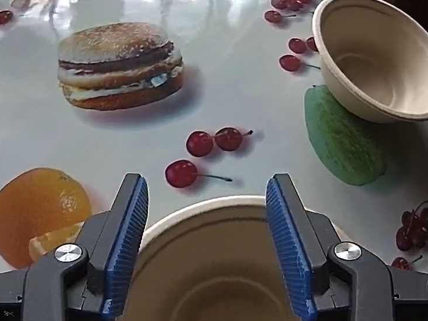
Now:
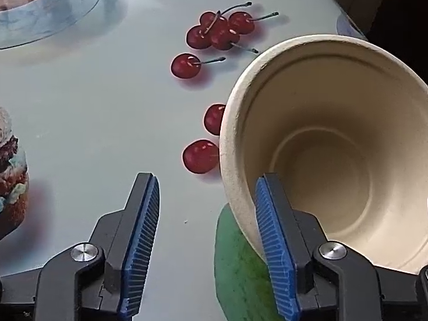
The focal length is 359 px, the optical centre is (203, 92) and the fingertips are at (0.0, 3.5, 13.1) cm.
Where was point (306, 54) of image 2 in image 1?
[349, 4]
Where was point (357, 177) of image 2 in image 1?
[383, 84]
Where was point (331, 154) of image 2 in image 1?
[366, 69]
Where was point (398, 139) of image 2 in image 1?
[408, 62]
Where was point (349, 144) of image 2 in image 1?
[375, 64]
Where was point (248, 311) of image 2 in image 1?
[329, 152]
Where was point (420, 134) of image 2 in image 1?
[423, 60]
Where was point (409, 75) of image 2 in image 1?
[411, 22]
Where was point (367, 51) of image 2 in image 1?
[386, 6]
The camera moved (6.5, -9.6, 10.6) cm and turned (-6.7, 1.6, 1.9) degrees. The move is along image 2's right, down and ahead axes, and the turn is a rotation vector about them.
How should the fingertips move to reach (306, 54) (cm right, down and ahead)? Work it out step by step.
Match in image 1: (349, 4)
Lens distortion: too large to triangulate
Depth ≈ 17.7 cm
Right of the camera ≈ 5.2 cm
Down from the camera ≈ -2.0 cm
Offset = (right, down, depth) − fingertips = (5.2, -2.0, 17.7) − (0.0, 3.5, 13.1) = (5.2, -5.5, 4.6) cm
Would closing now pinch that exact spot? no
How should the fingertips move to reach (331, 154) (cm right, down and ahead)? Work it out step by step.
Match in image 1: (366, 69)
Lens distortion: noticeable, but triangulation still works here
Without the rotation = (366, 69) rotated by (6.7, -1.6, -1.9) degrees = (355, 22)
Disparity in y = 22 − 154 = -132 px
Pixels from centre = 22 − 92 = -70 px
Depth = (focal length × move down − pixels from centre × move ahead) / disparity = (359 × (-9.6) − (-70) × 10.6) / (-132) = (-3446.4 − (-742)) / (-132) = -2704.4 / (-132) = 20.5 cm
Right of the camera ≈ 7.7 cm
Down from the camera ≈ 3.7 cm
Offset = (right, down, depth) − fingertips = (7.7, 3.7, 20.5) − (0.0, 3.5, 13.1) = (7.7, 0.2, 7.4) cm
Would closing now pinch that exact spot? no
